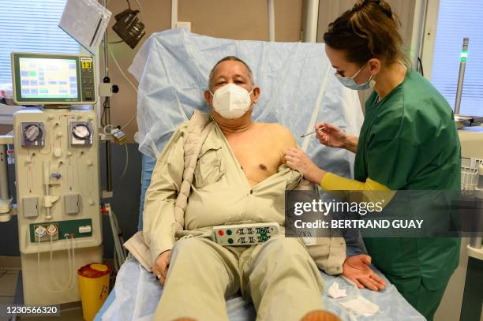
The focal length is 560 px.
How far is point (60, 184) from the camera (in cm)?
232.4
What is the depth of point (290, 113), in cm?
240.4
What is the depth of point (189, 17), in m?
2.84
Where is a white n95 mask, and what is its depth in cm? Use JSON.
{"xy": [231, 101], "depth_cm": 207.7}
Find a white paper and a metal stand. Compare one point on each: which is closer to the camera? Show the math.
White paper: pixel (361, 306), depth: about 172.4 cm
Metal stand: pixel (461, 75), depth: about 245.8 cm
Depths: 172.4 < 245.8
Answer: white paper
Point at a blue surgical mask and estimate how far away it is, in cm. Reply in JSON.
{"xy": [353, 83], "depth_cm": 185.9}
